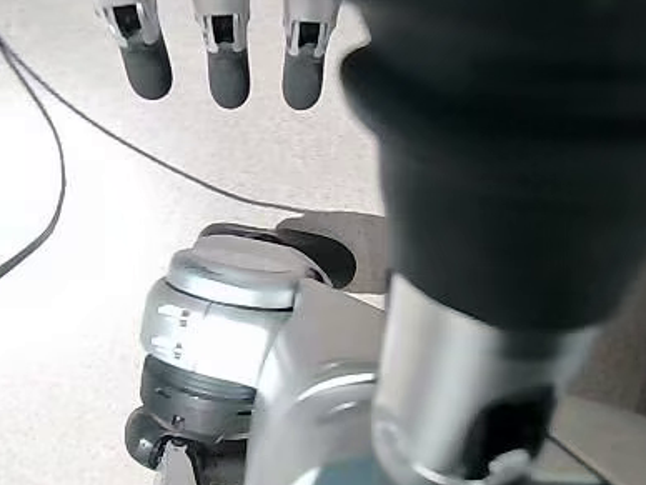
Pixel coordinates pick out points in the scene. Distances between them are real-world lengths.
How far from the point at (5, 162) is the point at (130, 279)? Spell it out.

twenty-one centimetres

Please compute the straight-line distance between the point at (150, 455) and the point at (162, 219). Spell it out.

twenty-eight centimetres

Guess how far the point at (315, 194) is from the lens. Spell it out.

sixty-six centimetres

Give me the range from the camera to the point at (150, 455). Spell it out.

fifty-five centimetres

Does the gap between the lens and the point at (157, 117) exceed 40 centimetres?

yes

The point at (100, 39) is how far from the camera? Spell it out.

sixty-one centimetres

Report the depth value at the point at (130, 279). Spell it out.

sixty-one centimetres

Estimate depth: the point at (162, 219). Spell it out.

sixty-two centimetres

